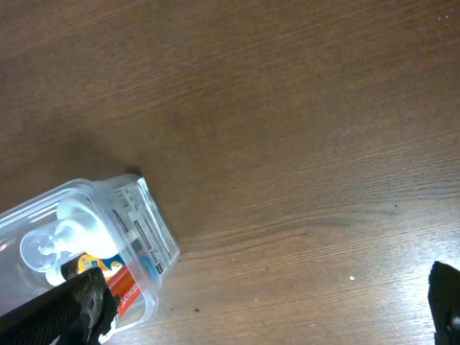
- Side of the container at <96, 218> with respect to the end effector: left or right?
Options: right | left
- left
- How much more forward travel do the fingers need to be level with the container at <96, 218>?
Options: 376 mm | 225 mm | 134 mm
- 134 mm
